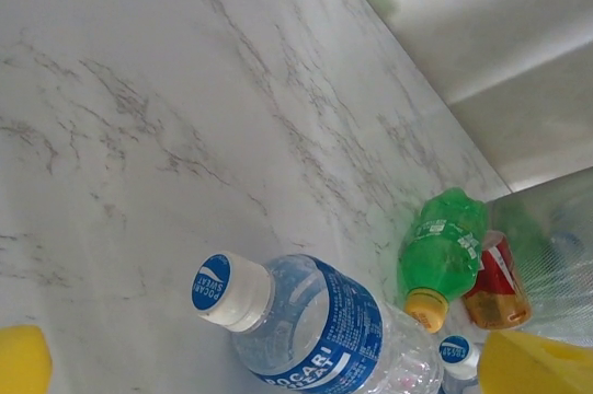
Side to side, the width of the blue-labelled bottle at column 321, row 334 is about 5.9 cm.
distance from the green bottle at column 442, row 246 to the red-labelled bottle at column 497, row 285 is roughly 13.1 cm
Checking the red-labelled bottle at column 497, row 285 against the blue-labelled bottle at column 321, row 334, the farther from the camera turns out to be the red-labelled bottle.
The photo places the green bottle at column 442, row 246 at a depth of 35.0 cm.
